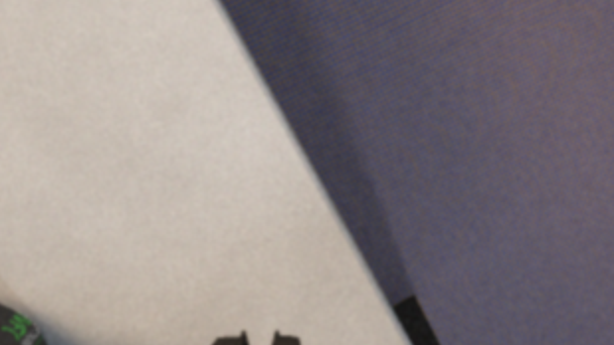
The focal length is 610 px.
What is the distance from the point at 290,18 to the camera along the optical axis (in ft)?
3.498

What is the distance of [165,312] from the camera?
0.308 meters

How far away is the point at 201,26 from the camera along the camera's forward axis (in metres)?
0.278

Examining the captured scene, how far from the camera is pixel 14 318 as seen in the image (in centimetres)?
29.4

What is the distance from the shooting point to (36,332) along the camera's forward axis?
29.9 cm

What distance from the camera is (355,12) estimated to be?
1.068 m

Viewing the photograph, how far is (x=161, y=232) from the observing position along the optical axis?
0.299 m
